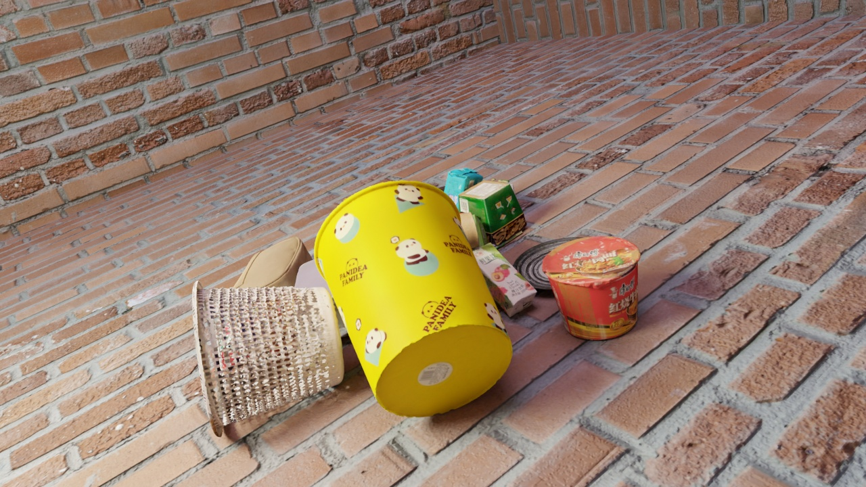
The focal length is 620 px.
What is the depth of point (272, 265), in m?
1.215
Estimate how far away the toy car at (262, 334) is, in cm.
103.4
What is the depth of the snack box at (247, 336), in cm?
110.4
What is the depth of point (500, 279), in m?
0.999
